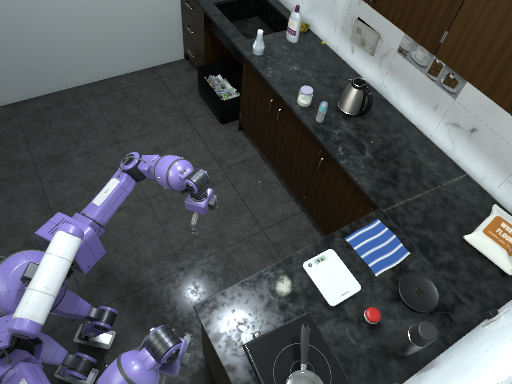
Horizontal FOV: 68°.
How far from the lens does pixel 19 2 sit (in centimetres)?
263.0

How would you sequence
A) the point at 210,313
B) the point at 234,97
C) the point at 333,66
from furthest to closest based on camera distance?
the point at 234,97 > the point at 333,66 > the point at 210,313

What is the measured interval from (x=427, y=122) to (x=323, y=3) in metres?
1.08

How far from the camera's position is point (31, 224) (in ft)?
8.24

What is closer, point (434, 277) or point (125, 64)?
point (434, 277)

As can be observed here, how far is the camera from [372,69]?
241.4 centimetres

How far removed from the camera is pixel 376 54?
92.13 inches

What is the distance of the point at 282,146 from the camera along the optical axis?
262.5 cm

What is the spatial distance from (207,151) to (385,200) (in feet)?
5.09

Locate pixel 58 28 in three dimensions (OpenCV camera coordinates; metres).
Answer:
(-1.491, -1.234, 2.888)

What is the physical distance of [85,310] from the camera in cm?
171.4

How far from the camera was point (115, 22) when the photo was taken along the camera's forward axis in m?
3.08

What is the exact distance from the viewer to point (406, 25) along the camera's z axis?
1721mm

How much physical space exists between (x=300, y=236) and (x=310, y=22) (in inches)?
60.54

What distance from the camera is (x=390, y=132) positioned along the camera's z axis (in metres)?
2.23

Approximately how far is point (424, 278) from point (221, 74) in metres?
2.48

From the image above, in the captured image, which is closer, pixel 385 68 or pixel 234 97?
pixel 385 68

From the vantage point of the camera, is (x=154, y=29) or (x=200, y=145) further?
(x=154, y=29)

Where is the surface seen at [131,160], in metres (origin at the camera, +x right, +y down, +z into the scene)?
(-0.477, -0.121, 1.467)

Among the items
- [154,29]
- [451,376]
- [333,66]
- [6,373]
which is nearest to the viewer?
[451,376]

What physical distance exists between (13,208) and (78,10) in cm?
153.1

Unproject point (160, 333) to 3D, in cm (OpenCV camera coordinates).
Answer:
(-22.8, 33.8, 91.3)

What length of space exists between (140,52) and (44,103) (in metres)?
0.91
